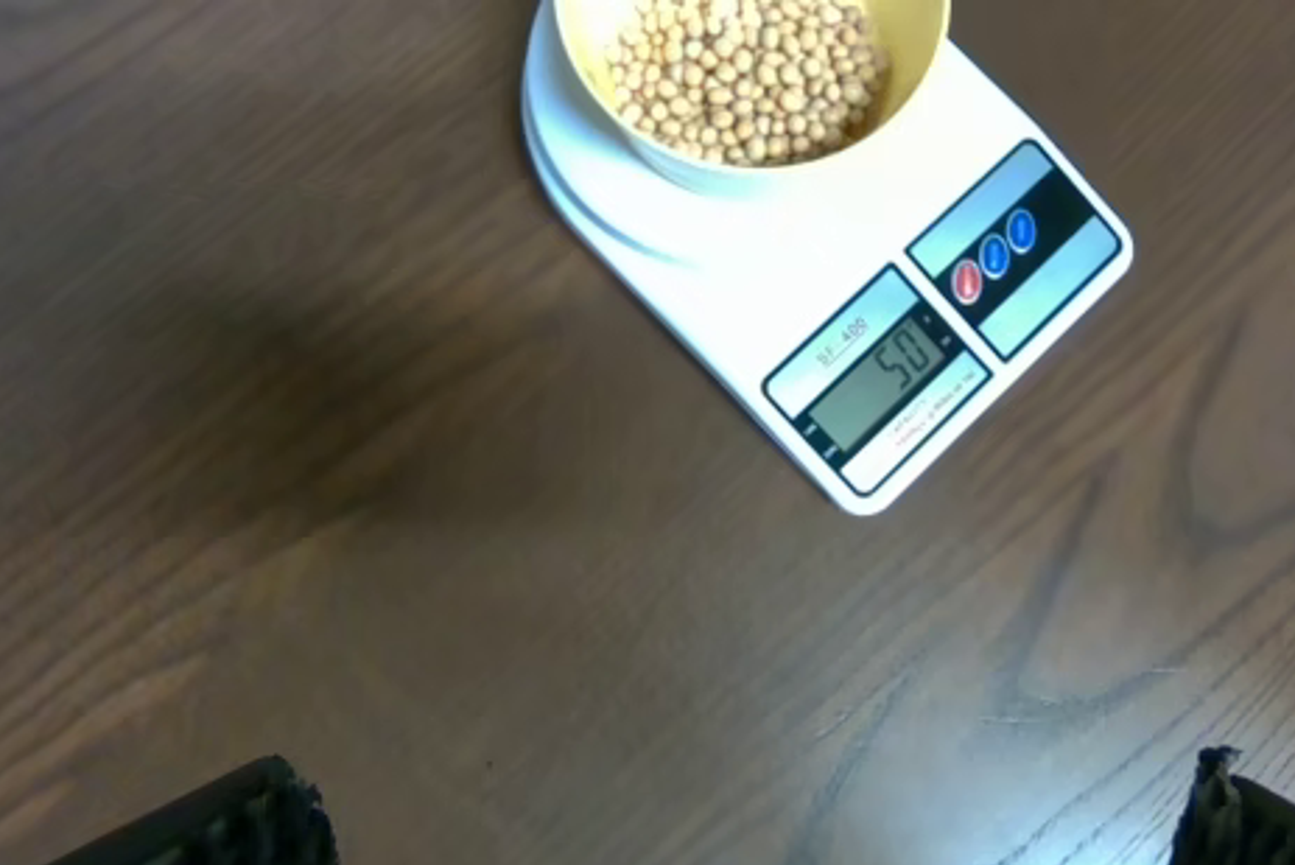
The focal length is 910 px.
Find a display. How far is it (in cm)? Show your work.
Position in the image: (902, 362)
Endpoints: (829, 432), (928, 337)
Size in the image = √((928 − 829)² + (432 − 337)²) = 137 px
Real size ≈ 5.1 cm
Distance = focal length × real size ÷ size in the image = 910 × 5.1 ÷ 137 = 33.9 cm
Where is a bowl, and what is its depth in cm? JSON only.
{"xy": [745, 180], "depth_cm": 27.7}
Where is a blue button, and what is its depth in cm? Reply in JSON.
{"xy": [1019, 228], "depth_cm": 33.6}
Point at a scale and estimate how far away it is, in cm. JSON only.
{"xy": [871, 298], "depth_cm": 32.7}
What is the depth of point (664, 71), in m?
0.30
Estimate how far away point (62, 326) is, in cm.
33.2
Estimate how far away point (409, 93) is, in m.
0.35
